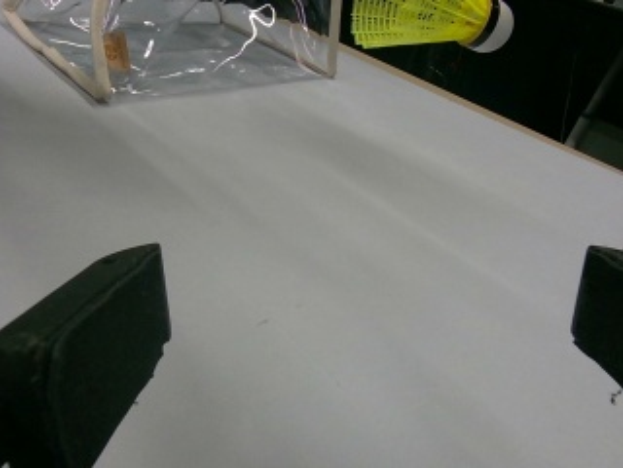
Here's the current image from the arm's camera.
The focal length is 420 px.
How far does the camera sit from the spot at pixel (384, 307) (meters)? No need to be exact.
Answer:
0.21 meters
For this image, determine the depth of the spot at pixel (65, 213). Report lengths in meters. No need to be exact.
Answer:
0.23 meters
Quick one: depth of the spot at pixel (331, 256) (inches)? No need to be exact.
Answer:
9 inches
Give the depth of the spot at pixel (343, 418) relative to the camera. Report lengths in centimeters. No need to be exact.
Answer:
16 centimeters
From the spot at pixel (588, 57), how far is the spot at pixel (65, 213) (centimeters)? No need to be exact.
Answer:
173 centimeters
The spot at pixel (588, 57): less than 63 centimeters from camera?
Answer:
no
